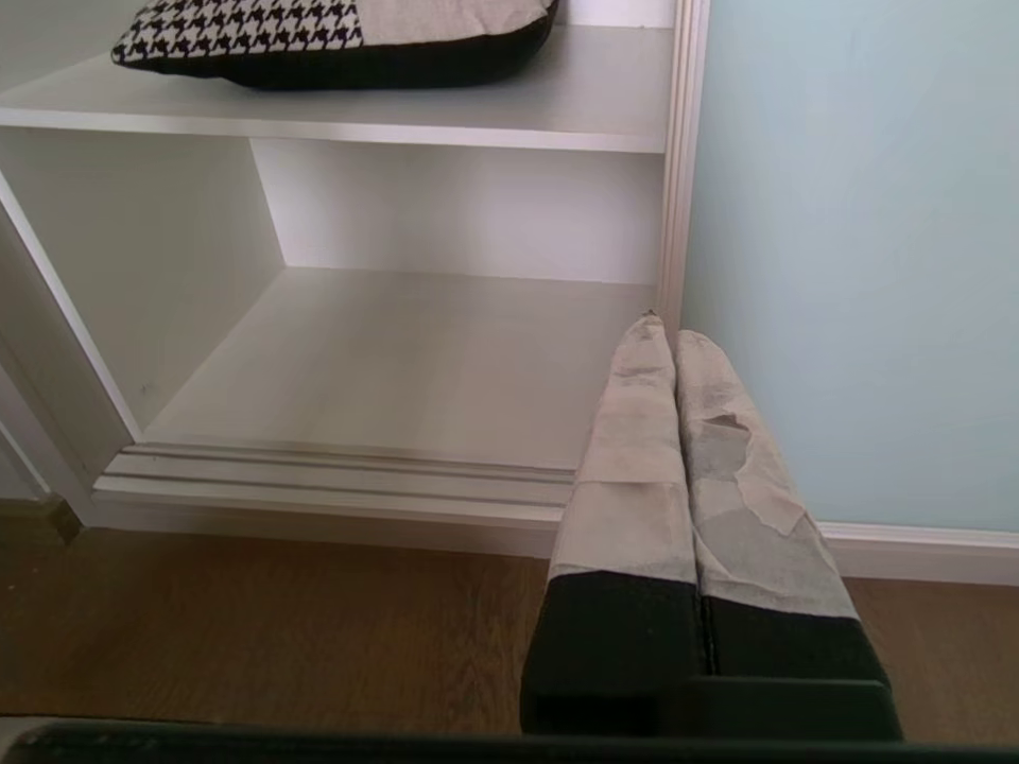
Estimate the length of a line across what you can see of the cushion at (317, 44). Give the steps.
Actual size ≈ 41.2 cm
Edges: (115, 44), (541, 44)
Size in pixels = 541 - 115 = 426 px
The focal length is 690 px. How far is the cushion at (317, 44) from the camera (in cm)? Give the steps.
Distance from the camera = focal length * actual size / size in pixels = 690 * 41.2 / 426 = 66.7 cm
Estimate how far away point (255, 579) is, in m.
0.878
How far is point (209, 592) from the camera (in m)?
0.864
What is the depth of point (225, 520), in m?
0.915
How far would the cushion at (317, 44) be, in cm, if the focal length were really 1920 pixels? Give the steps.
Distance from the camera = focal length * actual size / size in pixels = 1920 * 41.2 / 426 = 185.7 cm
